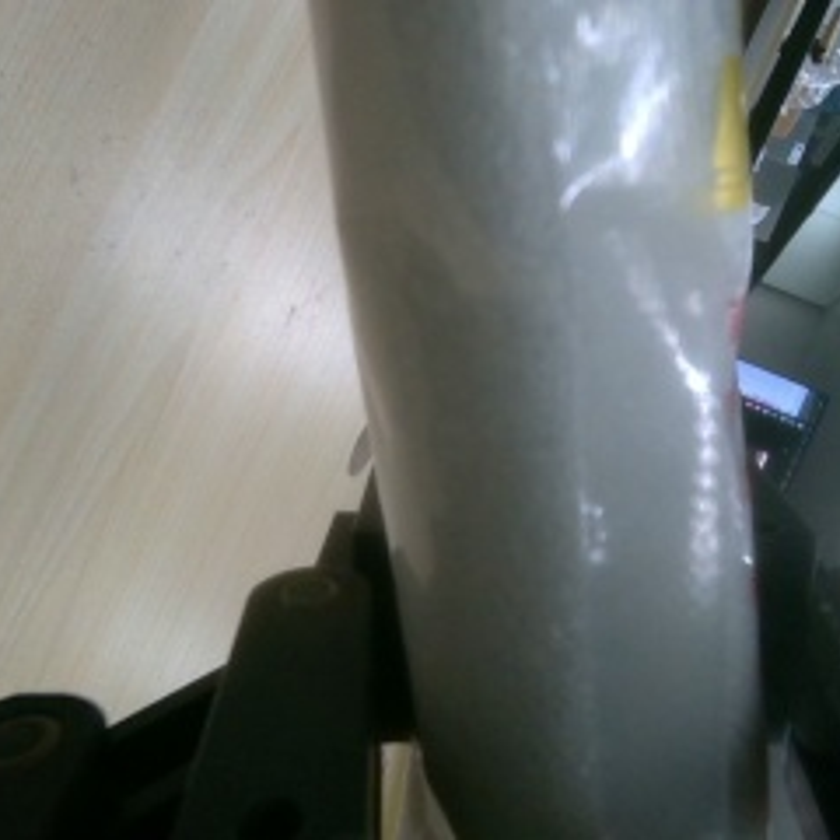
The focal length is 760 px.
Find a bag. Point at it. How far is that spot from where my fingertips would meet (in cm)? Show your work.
Where the fingertips would meet: at (538, 464), depth: about 11.2 cm
Bag: at (561, 351), depth: about 5.8 cm
Forward = object depth - fingertip depth = 5.8 - 11.2 = -5.4 cm
Right of the fingertips: about -0.2 cm
Down from the fingertips: about -1.2 cm
Distance = sqrt(forward^2 + right^2 + down^2) = sqrt((-5.4)^2 + (-0.2)^2 + (-1.2)^2) = 5.5 cm
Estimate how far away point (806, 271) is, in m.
4.051
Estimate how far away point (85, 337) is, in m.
0.230
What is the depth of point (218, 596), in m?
0.414
